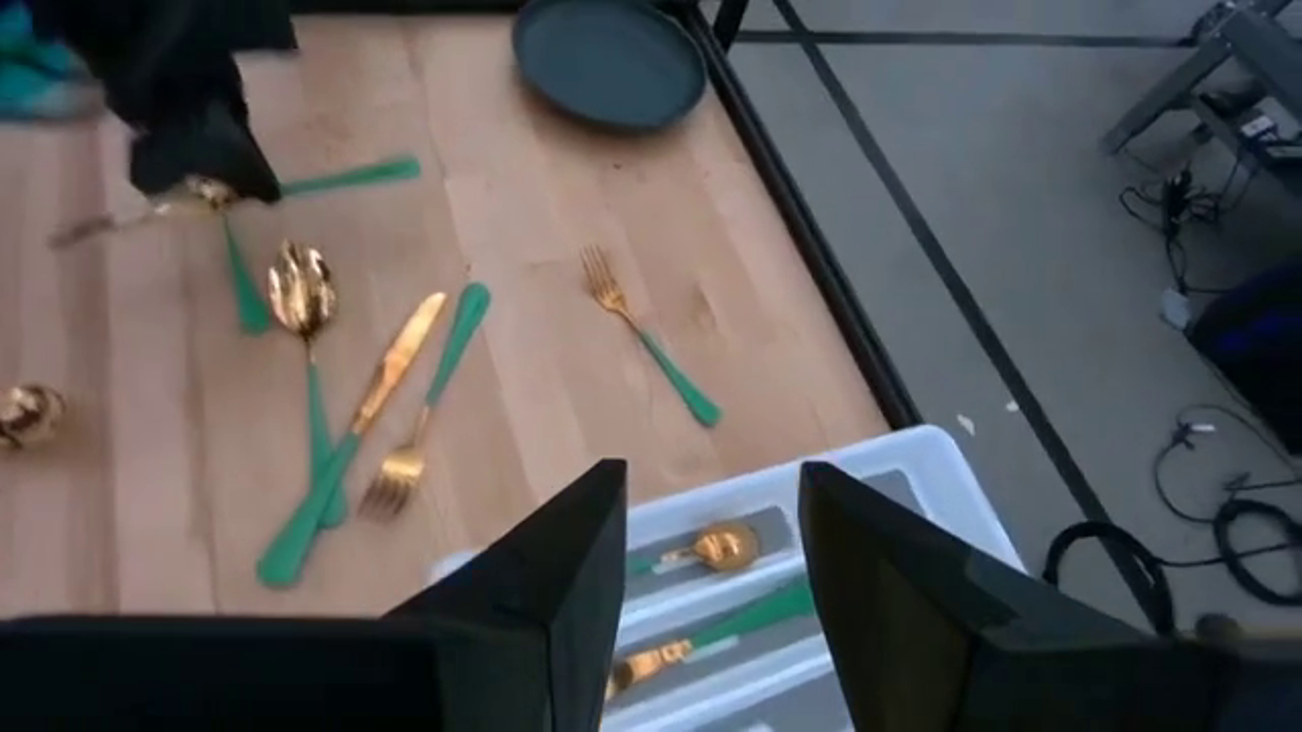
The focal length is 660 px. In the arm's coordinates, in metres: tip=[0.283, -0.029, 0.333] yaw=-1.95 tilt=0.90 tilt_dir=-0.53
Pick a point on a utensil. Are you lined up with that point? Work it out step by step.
Utensil: pixel (395, 484)
Where the gripper would land if lowered vertically: (564, 676)
Offset right in the image ≈ -0.119 m
Offset up in the image ≈ 0.111 m
Image right, in the arm's axes = (cos(yaw), sin(yaw)) = (cos(-1.95), sin(-1.95)) = (-0.370, -0.929)
Image up, in the arm's axes = (-sin(yaw), cos(yaw)) = (0.929, -0.370)
Move = offset right × image right + offset up × image up = -0.119 × (-0.370, -0.929) + 0.111 × (0.929, -0.370) = (0.147, 0.069) m
Target = tip + move = (0.283, -0.029) + (0.147, 0.069) = (0.430, 0.040) m
Distance to move = √(0.147² + 0.069²) = 0.162 m
Lined up (within 0.02 m)? 0.162 ≥ 0.02, so no
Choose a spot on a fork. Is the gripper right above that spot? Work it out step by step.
Fork: pixel (603, 285)
Where the gripper would land if lowered vertically: (564, 676)
Offset right in the image ≈ 0.011 m
Offset up in the image ≈ 0.295 m
Image right, in the arm's axes = (cos(yaw), sin(yaw)) = (cos(-1.95), sin(-1.95)) = (-0.370, -0.929)
Image up, in the arm's axes = (-sin(yaw), cos(yaw)) = (0.929, -0.370)
Move = offset right × image right + offset up × image up = 0.011 × (-0.370, -0.929) + 0.295 × (0.929, -0.370) = (0.270, -0.119) m
Target = tip + move = (0.283, -0.029) + (0.270, -0.119) = (0.553, -0.148) m
Distance to move = √(0.270² + (-0.119)²) = 0.295 m
Lined up (within 0.02 m)? 0.295 ≥ 0.02, so no
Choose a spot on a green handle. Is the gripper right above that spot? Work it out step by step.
Green handle: pixel (281, 560)
Where the gripper would land if lowered vertically: (564, 676)
Offset right in the image ≈ -0.172 m
Offset up in the image ≈ 0.058 m
Image right, in the arm's axes = (cos(yaw), sin(yaw)) = (cos(-1.95), sin(-1.95)) = (-0.370, -0.929)
Image up, in the arm's axes = (-sin(yaw), cos(yaw)) = (0.929, -0.370)
Move = offset right × image right + offset up × image up = -0.172 × (-0.370, -0.929) + 0.058 × (0.929, -0.370) = (0.118, 0.138) m
Target = tip + move = (0.283, -0.029) + (0.118, 0.138) = (0.401, 0.109) m
Distance to move = √(0.118² + 0.138²) = 0.182 m
Lined up (within 0.02 m)? 0.182 ≥ 0.02, so no
